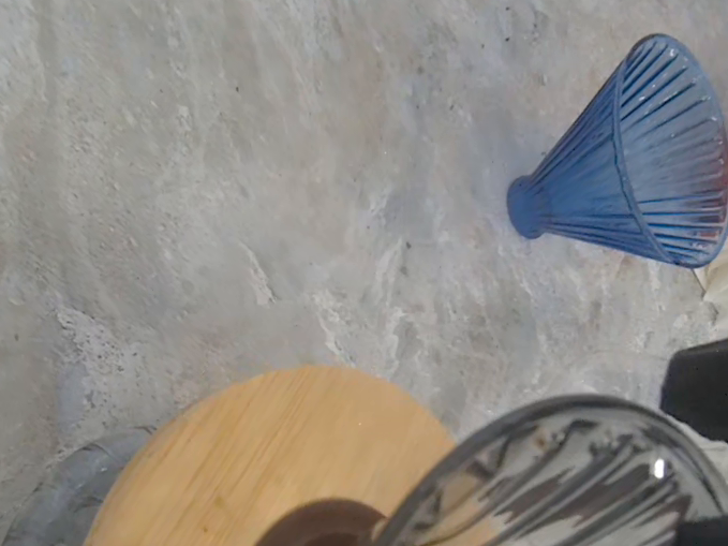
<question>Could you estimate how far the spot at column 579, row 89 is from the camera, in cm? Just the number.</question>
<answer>46.4</answer>
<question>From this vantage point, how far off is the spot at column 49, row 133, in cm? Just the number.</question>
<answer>24.6</answer>
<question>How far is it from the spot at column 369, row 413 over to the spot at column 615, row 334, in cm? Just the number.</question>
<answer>30.4</answer>
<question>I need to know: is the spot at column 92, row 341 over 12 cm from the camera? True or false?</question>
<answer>True.</answer>
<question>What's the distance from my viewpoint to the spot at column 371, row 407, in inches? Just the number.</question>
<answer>6.9</answer>
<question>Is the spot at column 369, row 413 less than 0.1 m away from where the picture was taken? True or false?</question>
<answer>False.</answer>
